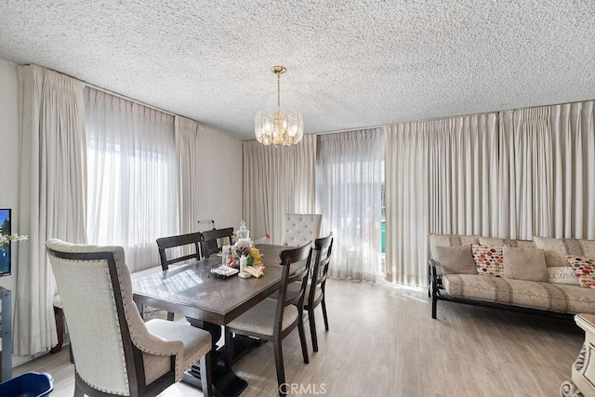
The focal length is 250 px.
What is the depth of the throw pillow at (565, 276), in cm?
277.3
